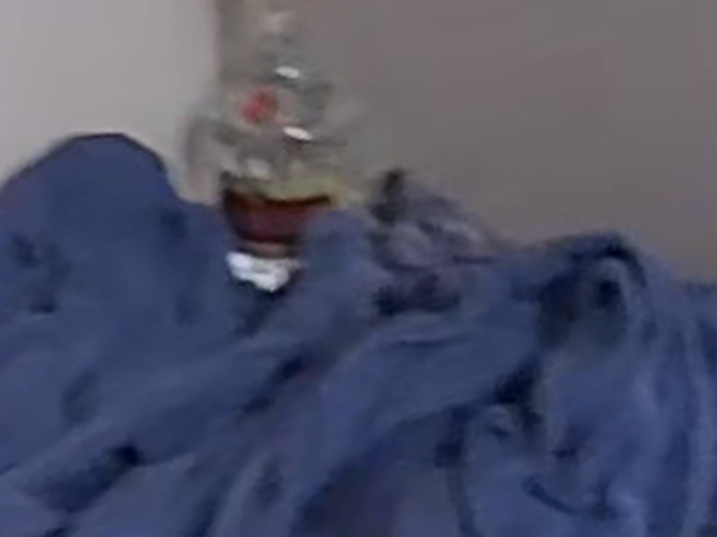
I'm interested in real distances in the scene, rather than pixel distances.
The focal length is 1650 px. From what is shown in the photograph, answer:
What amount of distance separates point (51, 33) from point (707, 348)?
0.400 meters

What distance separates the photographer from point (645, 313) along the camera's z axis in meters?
0.717

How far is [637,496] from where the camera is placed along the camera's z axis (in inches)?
27.24

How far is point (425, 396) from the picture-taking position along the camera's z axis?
73.7 centimetres

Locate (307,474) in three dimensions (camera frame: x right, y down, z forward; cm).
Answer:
(-2.3, 9.1, 72.5)

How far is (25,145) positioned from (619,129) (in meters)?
0.329

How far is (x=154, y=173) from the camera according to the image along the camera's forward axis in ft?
3.068

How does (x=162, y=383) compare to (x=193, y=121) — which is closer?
(x=162, y=383)

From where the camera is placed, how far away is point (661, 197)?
92.1 centimetres

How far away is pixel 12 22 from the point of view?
35.03 inches

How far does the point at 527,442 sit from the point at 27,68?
1.207 feet

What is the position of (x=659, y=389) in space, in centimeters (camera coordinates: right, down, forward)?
(12.7, 5.2, 70.5)

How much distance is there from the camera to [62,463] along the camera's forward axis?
773mm

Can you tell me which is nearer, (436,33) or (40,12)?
(40,12)

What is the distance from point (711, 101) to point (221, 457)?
1.097ft

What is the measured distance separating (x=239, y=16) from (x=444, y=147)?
0.152 m

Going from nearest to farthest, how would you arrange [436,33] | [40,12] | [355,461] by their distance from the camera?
[355,461]
[40,12]
[436,33]

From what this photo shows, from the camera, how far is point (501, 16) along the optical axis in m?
0.962

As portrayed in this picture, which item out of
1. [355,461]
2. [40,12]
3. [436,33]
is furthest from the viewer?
[436,33]

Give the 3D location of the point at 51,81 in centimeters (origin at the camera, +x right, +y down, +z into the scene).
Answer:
(-16.9, -10.2, 90.3)

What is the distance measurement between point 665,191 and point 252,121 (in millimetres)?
230

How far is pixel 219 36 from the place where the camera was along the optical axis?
0.956 meters
